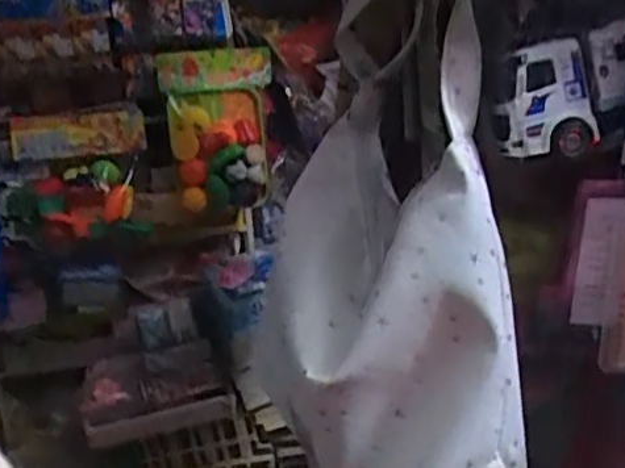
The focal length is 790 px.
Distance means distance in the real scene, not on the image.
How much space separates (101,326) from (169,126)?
1.368 ft

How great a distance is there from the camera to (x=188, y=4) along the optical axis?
137.5 centimetres

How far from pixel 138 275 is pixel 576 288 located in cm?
110.5

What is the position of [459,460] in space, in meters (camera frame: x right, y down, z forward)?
(0.103, 0.159, 0.549)

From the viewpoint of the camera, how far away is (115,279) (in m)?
1.545

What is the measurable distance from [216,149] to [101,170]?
0.215m

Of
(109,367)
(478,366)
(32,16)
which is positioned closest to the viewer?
(478,366)

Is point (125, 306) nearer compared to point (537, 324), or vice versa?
point (537, 324)

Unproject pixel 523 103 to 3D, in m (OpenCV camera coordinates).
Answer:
(0.141, -0.088, 0.523)

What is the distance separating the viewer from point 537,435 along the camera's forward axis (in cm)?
73.4

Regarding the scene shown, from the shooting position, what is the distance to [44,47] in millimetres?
1402

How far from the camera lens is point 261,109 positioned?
4.788 feet

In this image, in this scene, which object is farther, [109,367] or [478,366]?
[109,367]

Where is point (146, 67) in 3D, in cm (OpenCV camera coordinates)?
(-29.8, -30.0, 142.5)

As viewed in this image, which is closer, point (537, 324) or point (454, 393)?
point (454, 393)

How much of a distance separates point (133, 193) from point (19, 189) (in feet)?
0.670

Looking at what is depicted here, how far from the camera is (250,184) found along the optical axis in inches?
60.03

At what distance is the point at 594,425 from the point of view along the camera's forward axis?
2.310 feet

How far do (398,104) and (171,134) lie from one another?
85.3cm

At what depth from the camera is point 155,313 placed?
1.624 meters

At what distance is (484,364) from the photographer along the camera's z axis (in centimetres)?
53.6

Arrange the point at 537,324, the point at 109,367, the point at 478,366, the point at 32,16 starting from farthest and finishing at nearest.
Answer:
the point at 109,367 > the point at 32,16 > the point at 537,324 > the point at 478,366

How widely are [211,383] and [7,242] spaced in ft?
1.543
